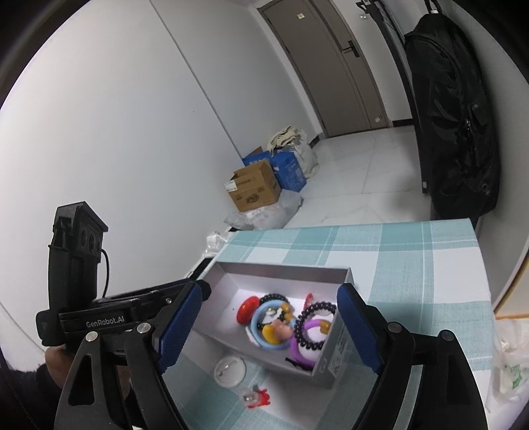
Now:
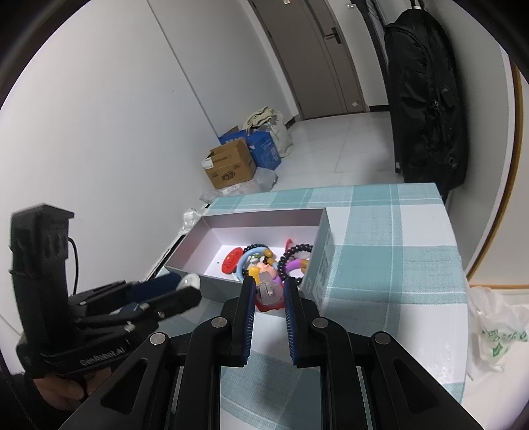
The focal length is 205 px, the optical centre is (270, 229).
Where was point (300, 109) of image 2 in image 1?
[324, 127]
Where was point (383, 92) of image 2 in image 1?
[406, 106]
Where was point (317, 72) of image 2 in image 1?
[338, 88]
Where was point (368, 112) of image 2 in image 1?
[391, 127]
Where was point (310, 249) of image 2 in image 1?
[331, 309]
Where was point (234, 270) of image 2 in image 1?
[248, 323]
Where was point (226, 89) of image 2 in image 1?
[248, 109]
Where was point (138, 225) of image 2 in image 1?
[160, 247]
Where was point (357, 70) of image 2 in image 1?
[378, 84]
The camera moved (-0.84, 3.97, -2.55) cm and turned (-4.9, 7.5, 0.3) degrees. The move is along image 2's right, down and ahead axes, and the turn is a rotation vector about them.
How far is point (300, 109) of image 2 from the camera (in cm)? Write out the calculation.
In image 1: (324, 127)
Lens distortion: too large to triangulate
Depth ≈ 221.1 cm
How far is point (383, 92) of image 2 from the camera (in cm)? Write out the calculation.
In image 1: (406, 106)
Lens distortion: too large to triangulate
Depth ≈ 159.4 cm
